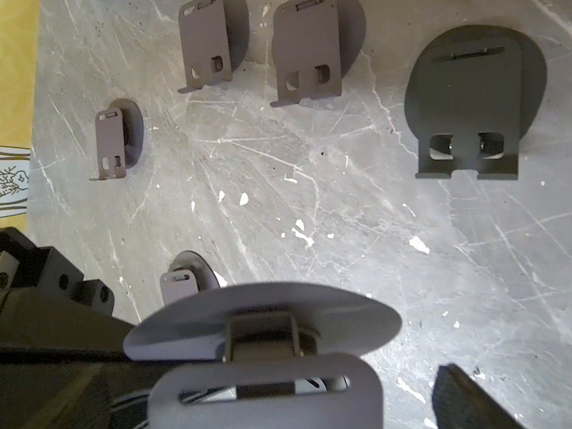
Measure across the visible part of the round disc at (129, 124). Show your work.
Physical span: about 7.6 cm
Edge pixels: (122, 98), (139, 158)
Span in pixels = sqrt((139 - 122)^2 + (158 - 98)^2) = 62 px
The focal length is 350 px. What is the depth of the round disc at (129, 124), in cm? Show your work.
Depth = focal length * physical span / span in pixels = 350 * 7.6 / 62 = 42.9 cm
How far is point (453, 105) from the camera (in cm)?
23.8
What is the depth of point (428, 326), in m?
0.268
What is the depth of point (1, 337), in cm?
11.2
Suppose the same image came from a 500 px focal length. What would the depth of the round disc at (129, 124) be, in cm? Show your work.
Depth = focal length * physical span / span in pixels = 500 * 7.6 / 62 = 61.3 cm
